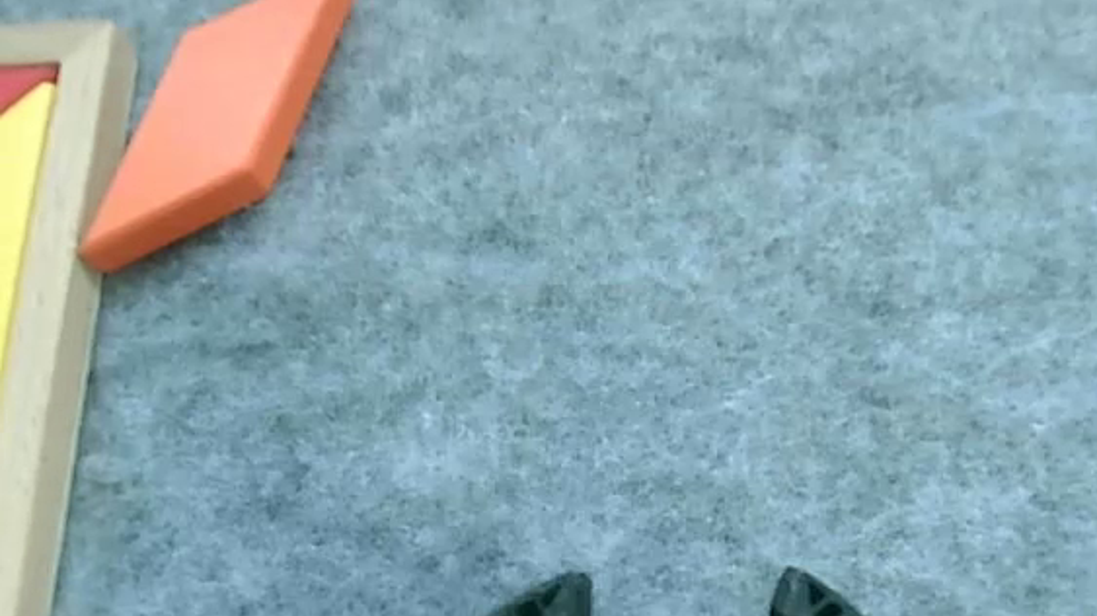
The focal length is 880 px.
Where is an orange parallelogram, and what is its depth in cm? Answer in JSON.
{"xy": [221, 112], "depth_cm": 16.4}
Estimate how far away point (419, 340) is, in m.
0.16
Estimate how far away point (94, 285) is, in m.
0.16
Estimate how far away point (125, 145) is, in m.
0.18
